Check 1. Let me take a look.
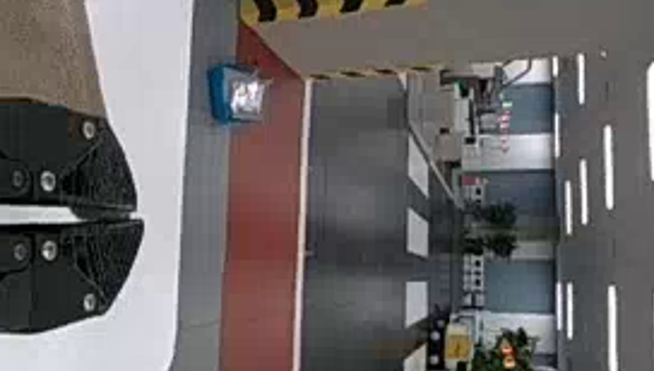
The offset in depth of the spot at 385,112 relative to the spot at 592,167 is -3.7 m.
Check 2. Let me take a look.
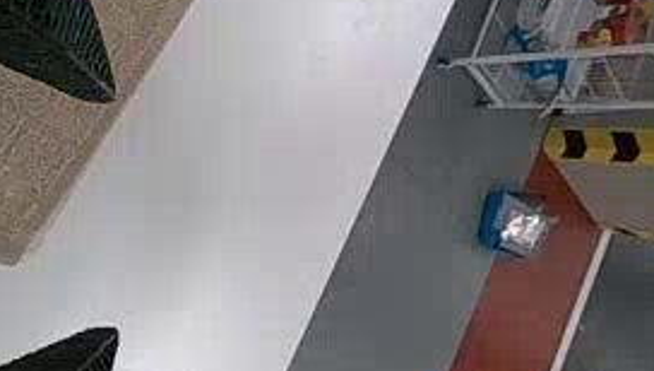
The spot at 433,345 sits 1.9 m from the camera.
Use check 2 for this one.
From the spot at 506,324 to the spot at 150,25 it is 2.2 m.
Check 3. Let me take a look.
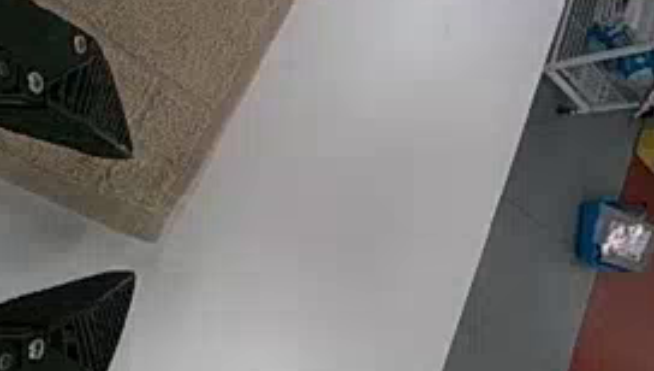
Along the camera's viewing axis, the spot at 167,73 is 0.2 m out.
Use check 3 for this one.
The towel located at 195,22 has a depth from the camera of 0.2 m.
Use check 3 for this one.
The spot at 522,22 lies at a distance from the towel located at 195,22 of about 0.2 m.
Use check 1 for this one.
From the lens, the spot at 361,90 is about 4.4 m away.
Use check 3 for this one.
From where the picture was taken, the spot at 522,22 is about 0.4 m away.
